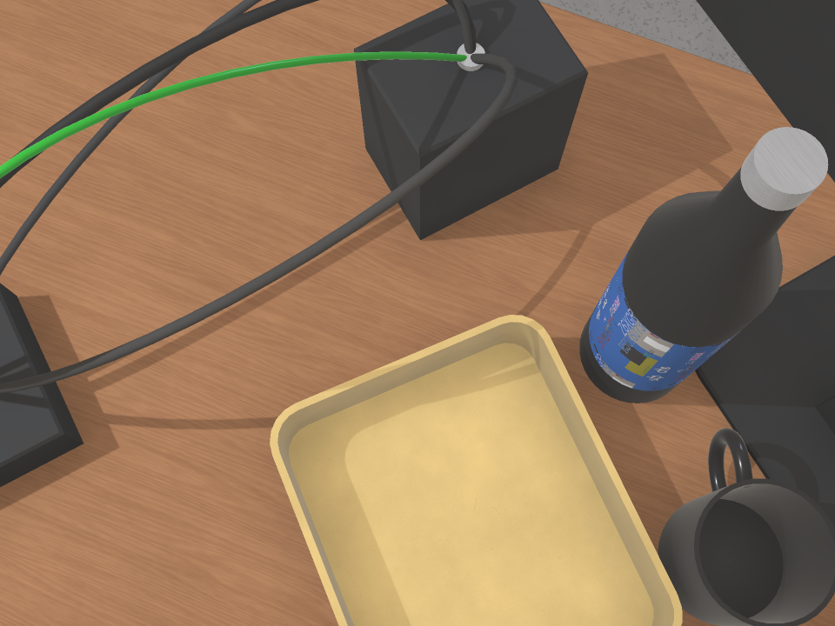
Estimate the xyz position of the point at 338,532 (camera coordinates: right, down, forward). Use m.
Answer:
(-0.052, 0.146, 0.637)

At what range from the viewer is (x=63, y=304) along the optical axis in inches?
27.08

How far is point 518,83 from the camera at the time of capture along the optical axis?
0.582 m

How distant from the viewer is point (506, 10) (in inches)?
23.52

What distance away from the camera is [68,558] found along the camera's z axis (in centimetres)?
63.6

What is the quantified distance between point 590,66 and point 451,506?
35.4cm

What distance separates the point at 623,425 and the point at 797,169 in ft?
1.002

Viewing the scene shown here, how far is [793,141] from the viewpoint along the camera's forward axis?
1.284 feet

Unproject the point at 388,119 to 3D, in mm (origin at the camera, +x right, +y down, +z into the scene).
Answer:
(-18, -121, 600)

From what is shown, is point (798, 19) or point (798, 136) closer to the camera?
point (798, 136)

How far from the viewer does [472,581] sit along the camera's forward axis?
2.060 feet

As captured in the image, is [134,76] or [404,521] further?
[404,521]

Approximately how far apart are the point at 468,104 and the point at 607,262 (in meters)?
0.182

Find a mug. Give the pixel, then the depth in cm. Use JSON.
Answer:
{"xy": [749, 548], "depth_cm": 63.3}

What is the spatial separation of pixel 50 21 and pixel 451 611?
0.543m

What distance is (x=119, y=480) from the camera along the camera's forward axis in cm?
65.1

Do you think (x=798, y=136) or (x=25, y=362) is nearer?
(x=798, y=136)

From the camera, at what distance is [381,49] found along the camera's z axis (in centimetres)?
59.0
